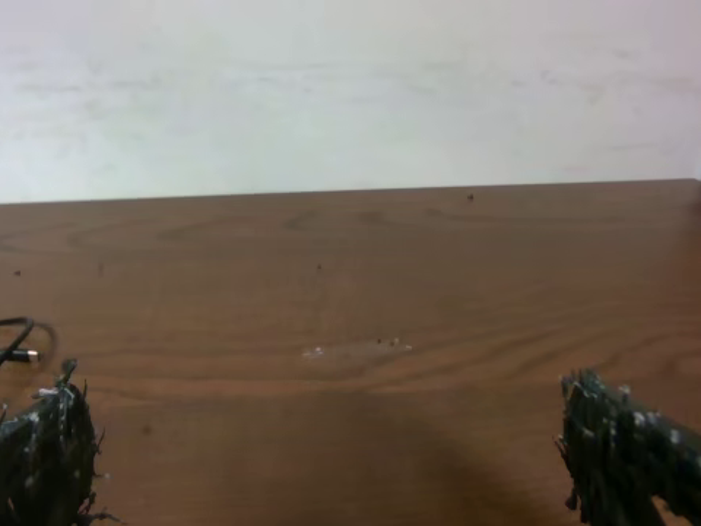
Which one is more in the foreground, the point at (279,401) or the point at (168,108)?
the point at (279,401)
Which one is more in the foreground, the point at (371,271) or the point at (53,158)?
the point at (371,271)
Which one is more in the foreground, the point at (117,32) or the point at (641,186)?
the point at (117,32)
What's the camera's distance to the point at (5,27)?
about 0.470m
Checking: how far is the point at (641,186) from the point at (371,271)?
about 0.392m
